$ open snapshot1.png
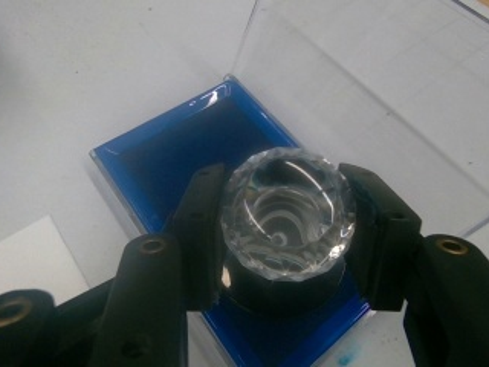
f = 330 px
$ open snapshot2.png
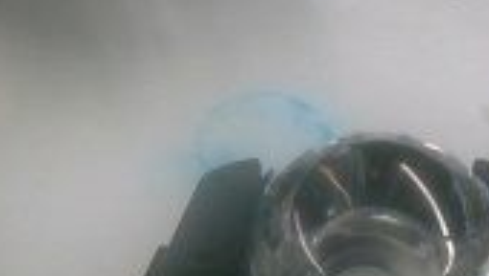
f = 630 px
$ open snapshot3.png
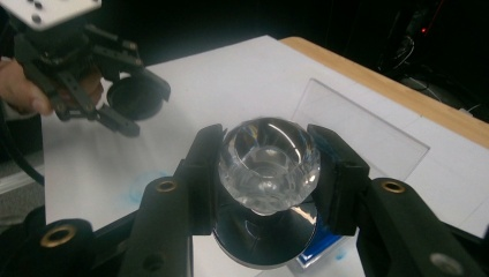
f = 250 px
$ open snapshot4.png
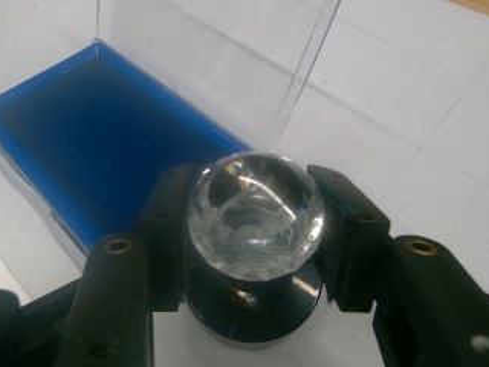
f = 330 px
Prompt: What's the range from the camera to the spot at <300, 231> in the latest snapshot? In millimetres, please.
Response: It's 82 mm away.

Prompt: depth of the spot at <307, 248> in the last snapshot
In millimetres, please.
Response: Around 81 mm.

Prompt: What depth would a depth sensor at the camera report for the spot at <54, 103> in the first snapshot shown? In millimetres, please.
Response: The camera is 194 mm from the spot at <54, 103> in the first snapshot shown.

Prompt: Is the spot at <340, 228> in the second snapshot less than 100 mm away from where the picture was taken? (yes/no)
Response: Yes.

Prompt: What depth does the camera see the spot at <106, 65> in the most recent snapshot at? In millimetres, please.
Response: I'd estimate 193 mm.

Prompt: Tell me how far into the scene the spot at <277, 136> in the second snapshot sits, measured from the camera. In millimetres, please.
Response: Its depth is about 225 mm.

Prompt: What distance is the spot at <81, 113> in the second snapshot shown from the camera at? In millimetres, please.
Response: Estimated at 247 mm.

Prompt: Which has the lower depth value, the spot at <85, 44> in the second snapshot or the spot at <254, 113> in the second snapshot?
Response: Pretty sure it's the spot at <254, 113> in the second snapshot.

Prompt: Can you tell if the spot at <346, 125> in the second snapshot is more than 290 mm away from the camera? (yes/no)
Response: No.

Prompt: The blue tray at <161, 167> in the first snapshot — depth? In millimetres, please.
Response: Estimated at 160 mm.

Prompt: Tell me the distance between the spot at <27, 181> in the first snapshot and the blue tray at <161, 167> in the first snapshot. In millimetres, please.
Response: roughly 71 mm

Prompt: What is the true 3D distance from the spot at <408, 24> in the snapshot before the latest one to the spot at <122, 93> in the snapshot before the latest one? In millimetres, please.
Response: It comes to 1937 mm.

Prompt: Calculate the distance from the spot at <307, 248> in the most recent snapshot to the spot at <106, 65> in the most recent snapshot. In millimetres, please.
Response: Roughly 172 mm in a straight line.

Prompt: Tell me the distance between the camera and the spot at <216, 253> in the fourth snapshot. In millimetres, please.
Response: 80 mm, roughly.

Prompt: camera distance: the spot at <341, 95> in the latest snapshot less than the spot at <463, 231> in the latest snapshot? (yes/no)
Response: No.

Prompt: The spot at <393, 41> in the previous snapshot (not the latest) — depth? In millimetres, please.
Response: 1620 mm, roughly.

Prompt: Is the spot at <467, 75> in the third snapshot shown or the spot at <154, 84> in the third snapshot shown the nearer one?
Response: It's the spot at <154, 84> in the third snapshot shown.

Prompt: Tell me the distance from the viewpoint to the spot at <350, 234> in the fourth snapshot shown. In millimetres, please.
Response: 77 mm or so.

